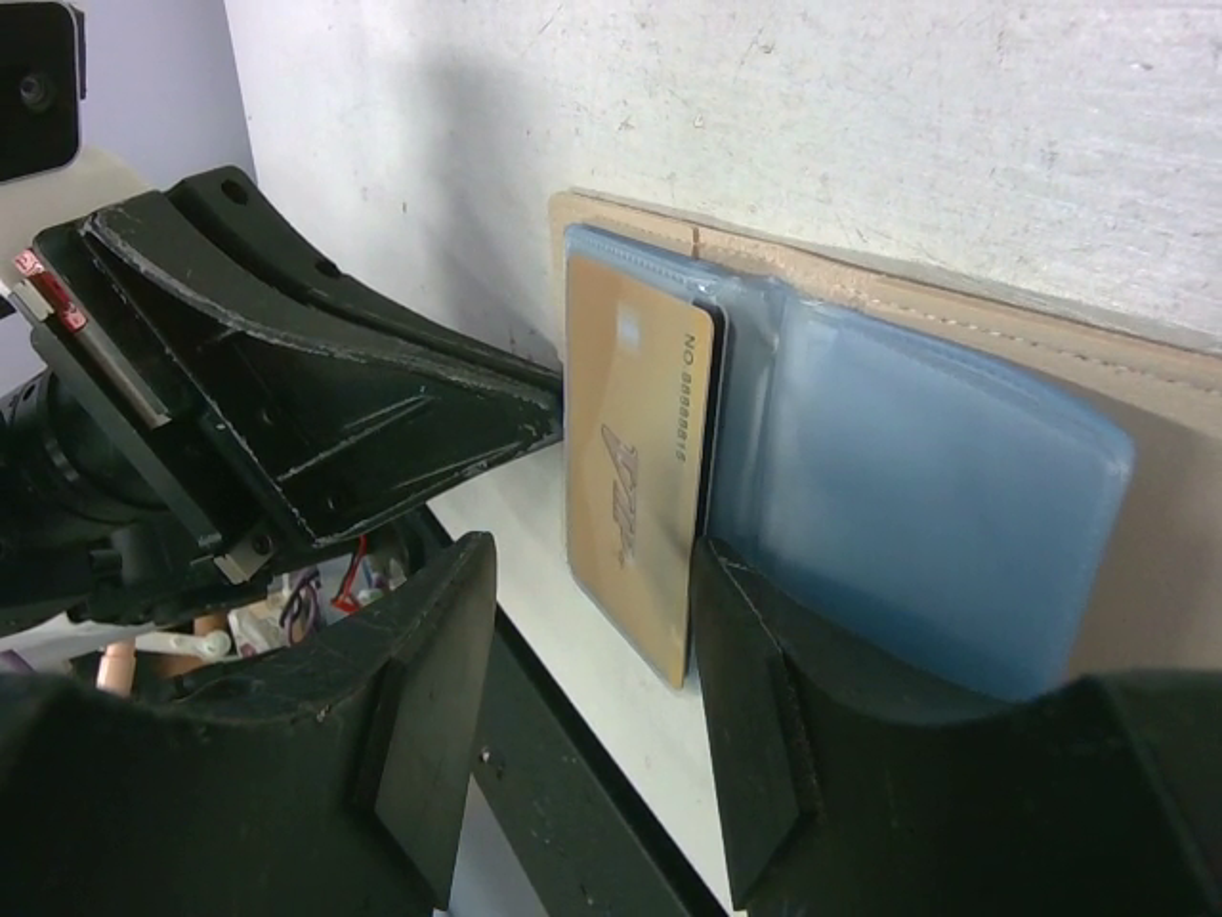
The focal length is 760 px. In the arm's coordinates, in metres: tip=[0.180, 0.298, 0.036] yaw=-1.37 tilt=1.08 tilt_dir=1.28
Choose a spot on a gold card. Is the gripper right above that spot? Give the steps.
Gold card: pixel (638, 363)
Spot straight below the gripper: (668, 526)
Gap right in the image ~ -0.013 m
Gap up in the image ~ 0.032 m
Image right, in the arm's axes = (cos(yaw), sin(yaw)) = (cos(-1.37), sin(-1.37)) = (0.199, -0.980)
Image up, in the arm's axes = (-sin(yaw), cos(yaw)) = (0.980, 0.199)
Move = gap right * image right + gap up * image up = -0.013 * (0.199, -0.980) + 0.032 * (0.980, 0.199) = (0.029, 0.019) m
Target = tip + move = (0.180, 0.298) + (0.029, 0.019) = (0.209, 0.317) m
Length of the move = sqrt(0.029**2 + 0.019**2) = 0.035 m
Lined up (within 0.02 m)? 0.035 >= 0.02, so no
